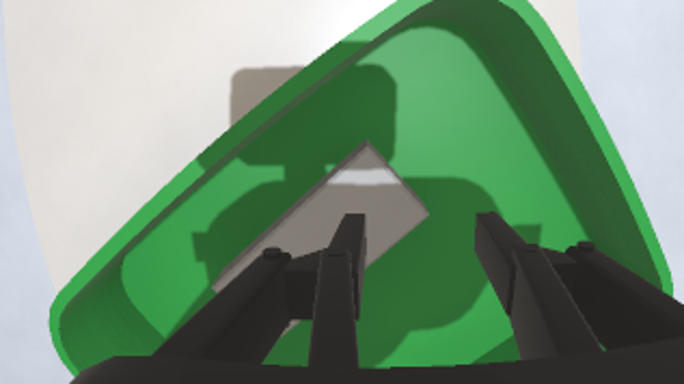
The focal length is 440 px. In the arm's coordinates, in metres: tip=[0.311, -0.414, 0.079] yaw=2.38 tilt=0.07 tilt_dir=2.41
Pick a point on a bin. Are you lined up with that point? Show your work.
Bin: pixel (432, 139)
Where the gripper would land: (412, 213)
Error right in the image ≈ 0.010 m
Error up in the image ≈ 0.024 m
Image right, in the arm's axes = (cos(yaw), sin(yaw)) = (cos(2.38), sin(2.38)) = (-0.724, 0.690)
Image up, in the arm's axes = (-sin(yaw), cos(yaw)) = (-0.690, -0.724)
Move = error right * image right + error up * image up = 0.010 * (-0.724, 0.690) + 0.024 * (-0.690, -0.724) = (-0.024, -0.010) m
New position = tip + move = (0.311, -0.414) + (-0.024, -0.010) = (0.287, -0.424) m
Length of the move = sqrt((-0.024)^2 + (-0.010)^2) = 0.026 m
Lined up (within 0.02 m)? 0.026 >= 0.02, so no
